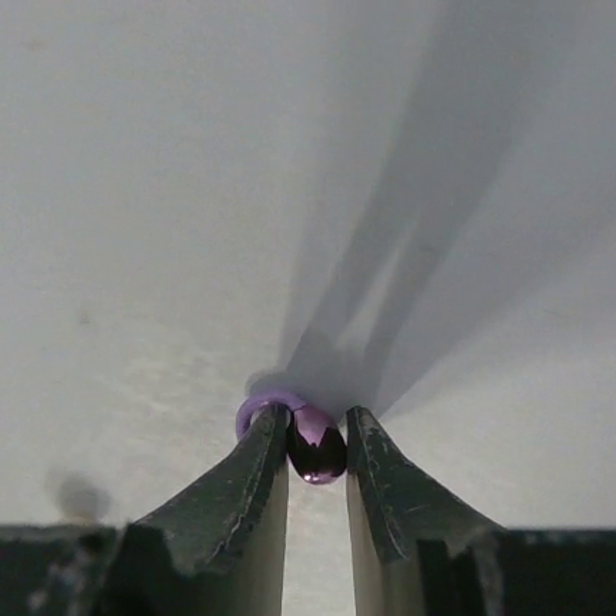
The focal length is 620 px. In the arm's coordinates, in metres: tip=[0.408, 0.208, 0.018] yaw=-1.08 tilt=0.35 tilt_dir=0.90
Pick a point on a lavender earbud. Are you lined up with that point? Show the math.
Lavender earbud: at (313, 435)
Going straight down, the gripper lands at: (318, 416)
Offset right in the image ≈ -0.001 m
Offset up in the image ≈ -0.003 m
Image right, in the arm's axes = (cos(yaw), sin(yaw)) = (cos(-1.08), sin(-1.08)) = (0.471, -0.882)
Image up, in the arm's axes = (-sin(yaw), cos(yaw)) = (0.882, 0.471)
Move = offset right × image right + offset up × image up = -0.001 × (0.471, -0.882) + (-0.003) × (0.882, 0.471) = (-0.003, -0.001) m
New position = tip + move = (0.408, 0.208) + (-0.003, -0.001) = (0.405, 0.207) m
Length of the move = √((-0.003)² + (-0.001)²) = 0.003 m
Lined up (within 0.02 m)? 0.003 < 0.02, so yes
